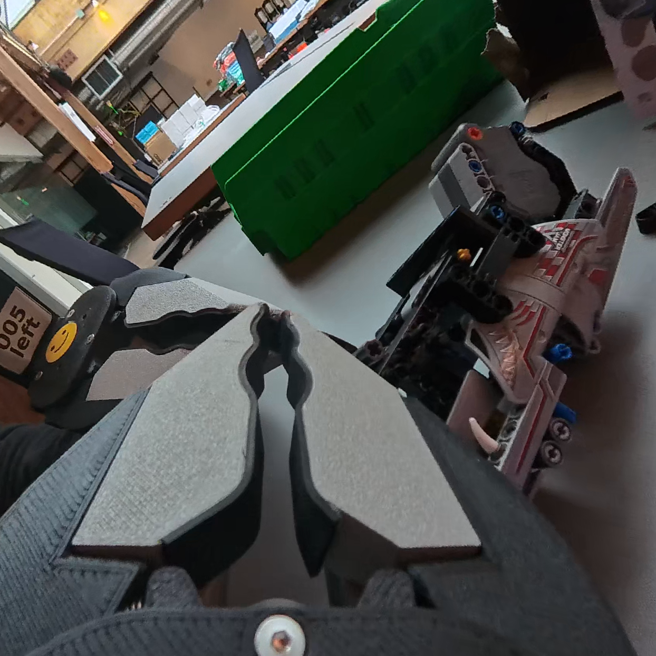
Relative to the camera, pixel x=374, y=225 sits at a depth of 38.6 cm.
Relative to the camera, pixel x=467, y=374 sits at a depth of 12.9 cm.
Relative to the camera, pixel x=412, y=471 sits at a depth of 7.8 cm.
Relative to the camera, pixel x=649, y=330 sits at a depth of 17.8 cm.
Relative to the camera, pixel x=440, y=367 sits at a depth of 13.3 cm.
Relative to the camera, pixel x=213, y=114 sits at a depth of 336.5 cm.
